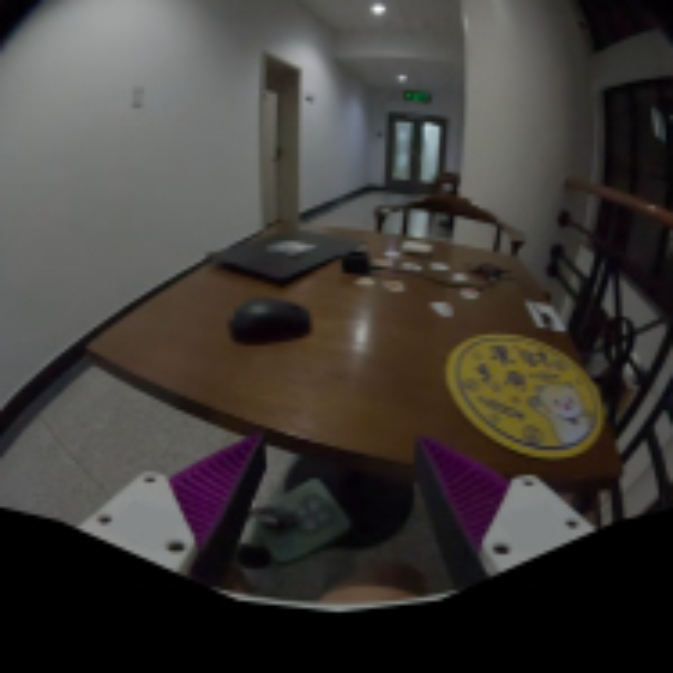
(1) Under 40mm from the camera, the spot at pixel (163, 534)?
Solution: no
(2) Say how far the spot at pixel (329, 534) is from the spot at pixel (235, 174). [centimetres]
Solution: 243.4
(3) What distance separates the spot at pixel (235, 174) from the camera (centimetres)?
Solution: 215.5
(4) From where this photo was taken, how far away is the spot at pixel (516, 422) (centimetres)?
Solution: 22.3
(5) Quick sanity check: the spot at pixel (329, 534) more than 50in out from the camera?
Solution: no
